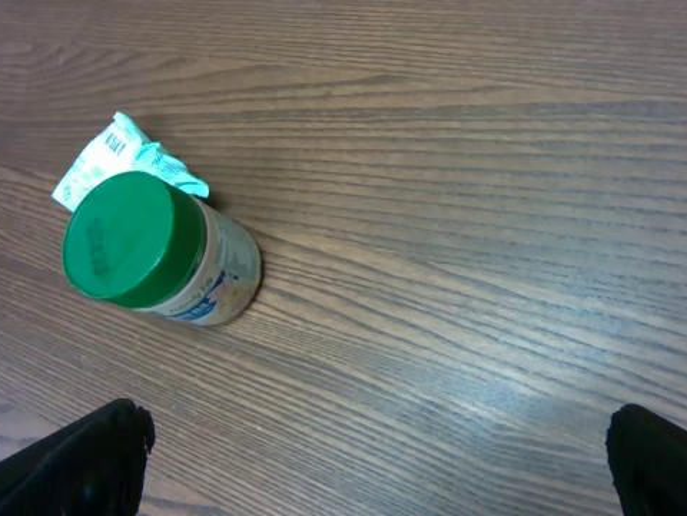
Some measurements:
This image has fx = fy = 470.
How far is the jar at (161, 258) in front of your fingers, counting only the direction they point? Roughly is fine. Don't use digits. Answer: one hundred twenty-one millimetres
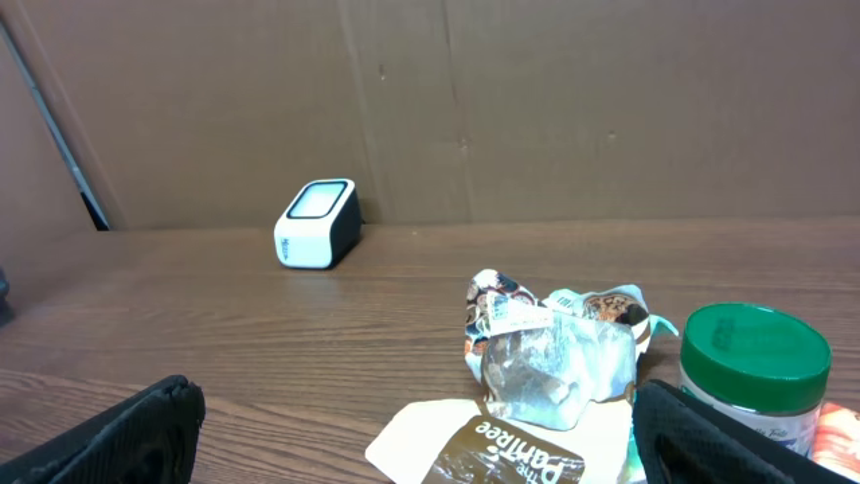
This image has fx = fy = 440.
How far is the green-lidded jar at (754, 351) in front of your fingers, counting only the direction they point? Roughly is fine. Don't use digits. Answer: one hundred twelve millimetres
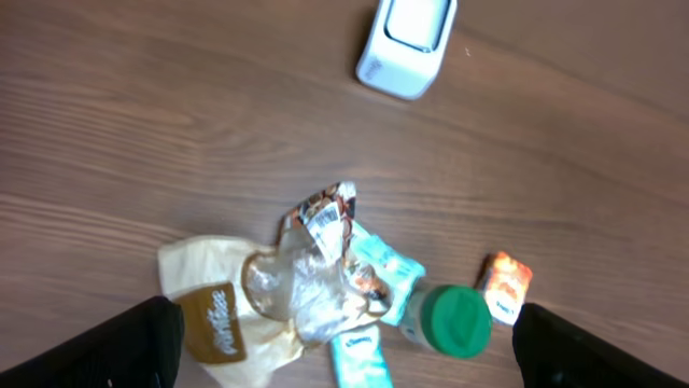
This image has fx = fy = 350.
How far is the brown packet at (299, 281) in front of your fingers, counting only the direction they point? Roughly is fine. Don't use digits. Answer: one hundred eighty-two millimetres
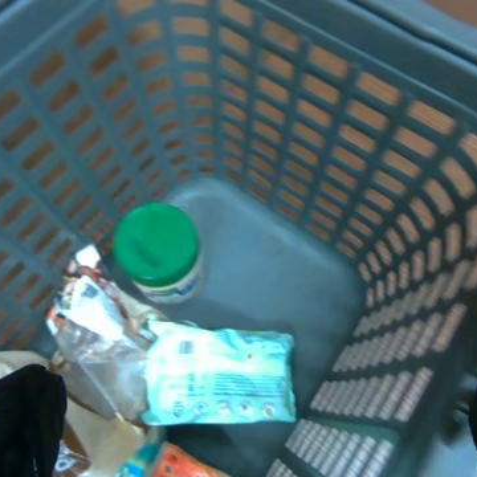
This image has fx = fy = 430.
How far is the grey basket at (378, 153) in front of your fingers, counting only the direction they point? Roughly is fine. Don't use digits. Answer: two hundred sixteen millimetres
